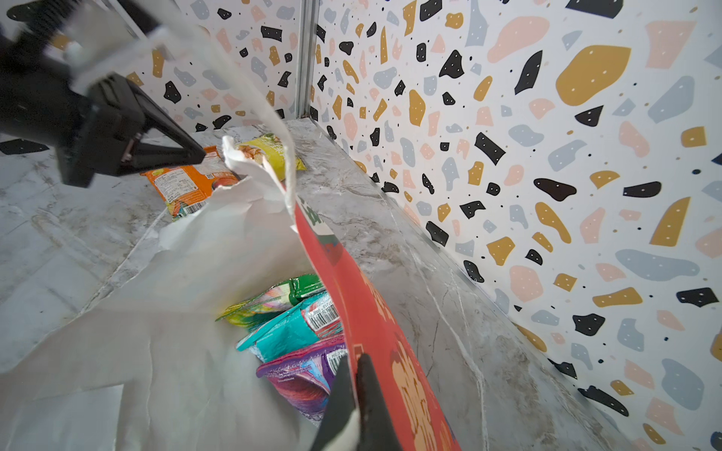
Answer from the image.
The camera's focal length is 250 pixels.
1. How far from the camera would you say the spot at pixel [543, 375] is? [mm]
It's roughly 395 millimetres from the lens.
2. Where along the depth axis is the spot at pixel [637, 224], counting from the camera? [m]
0.310 metres or so.
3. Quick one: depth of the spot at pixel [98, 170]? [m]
Roughly 0.198 metres from the viewpoint.
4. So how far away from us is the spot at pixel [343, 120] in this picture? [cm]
66.7 centimetres.
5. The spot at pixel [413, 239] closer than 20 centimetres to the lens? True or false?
false
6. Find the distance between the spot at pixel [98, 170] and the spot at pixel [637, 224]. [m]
The distance is about 0.561 metres.
